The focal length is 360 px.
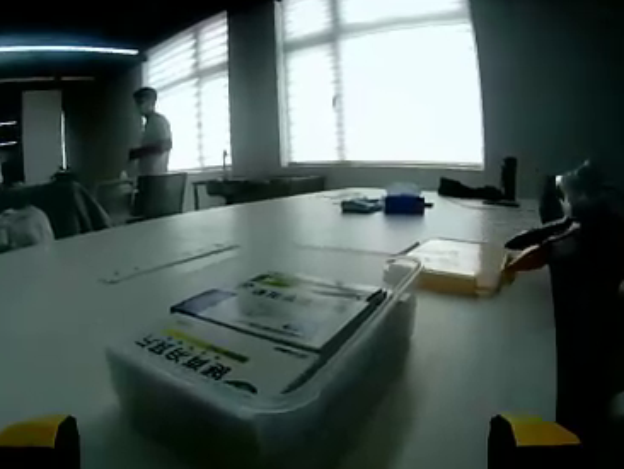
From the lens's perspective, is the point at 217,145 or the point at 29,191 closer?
the point at 29,191

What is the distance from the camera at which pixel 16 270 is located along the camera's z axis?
0.579 metres

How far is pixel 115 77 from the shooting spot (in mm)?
5077

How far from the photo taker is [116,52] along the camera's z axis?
4.119 meters

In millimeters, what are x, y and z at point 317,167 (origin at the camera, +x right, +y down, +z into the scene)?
(55, -587, 3164)

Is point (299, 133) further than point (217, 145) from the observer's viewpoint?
No

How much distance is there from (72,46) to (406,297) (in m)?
5.087

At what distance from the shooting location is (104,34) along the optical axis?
147.71 inches

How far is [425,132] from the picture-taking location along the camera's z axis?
2556 mm

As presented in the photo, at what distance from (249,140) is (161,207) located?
3.806 feet

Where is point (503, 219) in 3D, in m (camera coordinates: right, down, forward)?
(0.606, -0.055, 1.027)

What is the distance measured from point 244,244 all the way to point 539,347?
579 millimetres

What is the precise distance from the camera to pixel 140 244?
0.778 m

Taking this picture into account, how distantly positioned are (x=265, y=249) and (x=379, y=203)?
68.3 centimetres

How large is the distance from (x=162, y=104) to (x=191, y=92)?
2.233ft

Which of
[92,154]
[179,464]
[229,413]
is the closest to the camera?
[229,413]

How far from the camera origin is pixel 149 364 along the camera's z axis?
165mm

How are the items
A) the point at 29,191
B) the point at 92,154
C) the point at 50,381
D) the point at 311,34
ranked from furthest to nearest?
the point at 92,154, the point at 311,34, the point at 29,191, the point at 50,381

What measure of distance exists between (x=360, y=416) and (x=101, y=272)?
1.787 feet

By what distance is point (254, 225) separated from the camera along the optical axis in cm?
96.4

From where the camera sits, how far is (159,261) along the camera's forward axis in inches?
24.32

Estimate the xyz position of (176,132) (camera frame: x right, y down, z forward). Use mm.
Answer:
(-1739, -1349, 4337)

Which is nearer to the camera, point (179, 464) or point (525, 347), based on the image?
point (179, 464)
